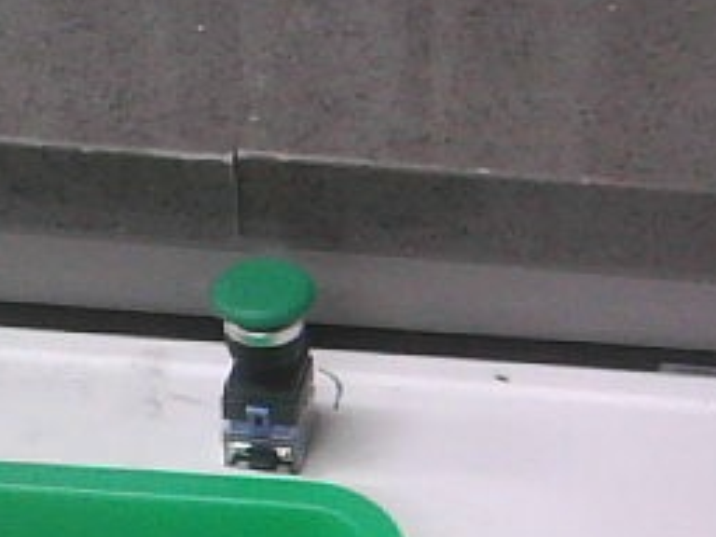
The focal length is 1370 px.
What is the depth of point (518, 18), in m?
0.641
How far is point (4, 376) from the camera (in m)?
0.566
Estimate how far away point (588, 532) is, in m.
0.511
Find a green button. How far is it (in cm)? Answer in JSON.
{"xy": [258, 295], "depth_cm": 49.4}
